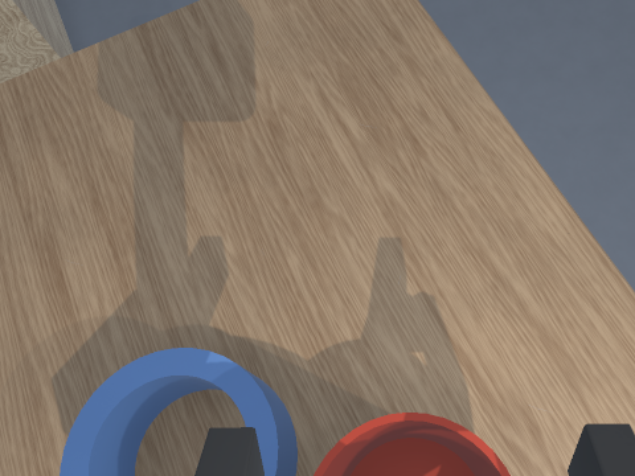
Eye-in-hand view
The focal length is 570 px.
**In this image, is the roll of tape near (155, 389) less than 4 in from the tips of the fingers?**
no

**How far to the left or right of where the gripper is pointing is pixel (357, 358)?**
left by 0.6 in

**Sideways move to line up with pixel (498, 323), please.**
right by 2.5 in

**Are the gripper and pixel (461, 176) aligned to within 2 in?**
no

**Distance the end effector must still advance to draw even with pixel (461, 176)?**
9.9 in

